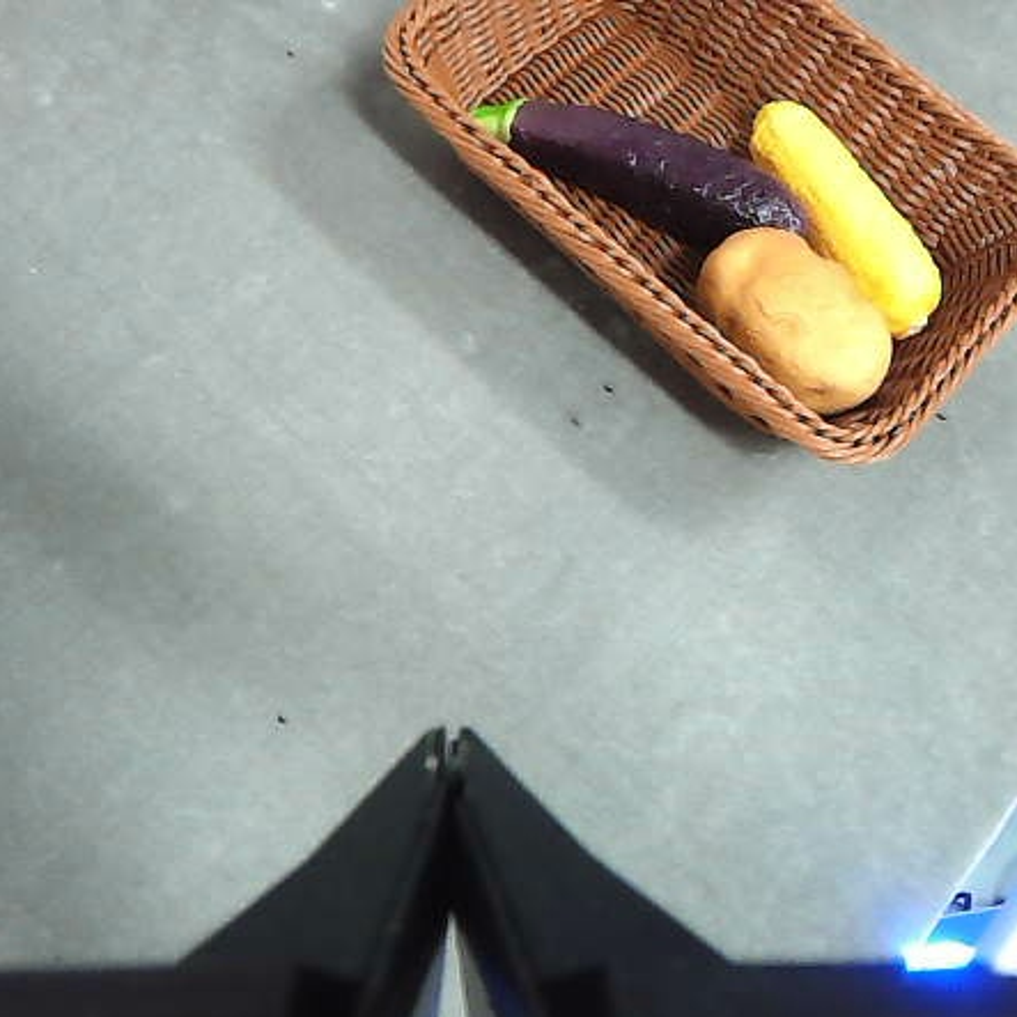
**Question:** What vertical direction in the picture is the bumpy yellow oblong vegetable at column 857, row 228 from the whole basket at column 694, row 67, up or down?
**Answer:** down

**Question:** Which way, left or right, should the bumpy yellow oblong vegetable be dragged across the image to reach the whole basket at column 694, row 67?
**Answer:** left

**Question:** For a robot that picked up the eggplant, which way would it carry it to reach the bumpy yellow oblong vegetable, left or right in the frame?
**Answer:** right

